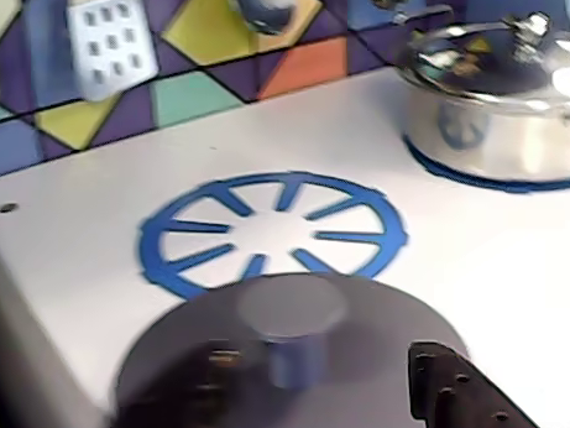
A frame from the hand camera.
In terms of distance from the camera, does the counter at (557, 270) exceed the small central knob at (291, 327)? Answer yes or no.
yes
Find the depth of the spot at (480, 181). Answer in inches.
It's 12.7 inches away.
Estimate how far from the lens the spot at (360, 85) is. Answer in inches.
It's roughly 16.9 inches from the lens.
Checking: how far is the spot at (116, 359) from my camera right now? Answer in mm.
It's about 235 millimeters away.
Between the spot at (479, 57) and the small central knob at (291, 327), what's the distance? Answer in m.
Roughly 0.185 meters in a straight line.
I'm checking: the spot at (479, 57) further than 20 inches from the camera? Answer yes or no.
no
